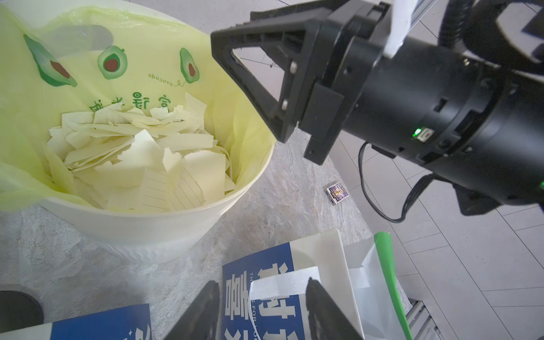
What's the hand-relative offset to the takeout receipts at pixel column 141, row 159?
(A) 5.7 inches left / 0.2 inches up / 5.8 inches forward
(B) 5.7 inches right / 0.2 inches up / 5.8 inches forward
(A) 5.7 inches left / 0.2 inches up / 5.8 inches forward
What's the distance between the gripper's fingertips and the yellow-green liner at pixel column 147, row 59?
(A) 60.7 inches
(B) 12.6 inches
(C) 27.6 inches
(B) 12.6 inches
Would the gripper still be short of the white bag handle at pixel column 282, row 284 after advancing 2 inches in the direction it points?
(A) No
(B) Yes
(B) Yes
In which direction and by how much should the end effector translate sideways to align with the white bag handle at pixel column 282, row 284?
(A) 1.0 inches left
(B) 1.0 inches right
(B) 1.0 inches right
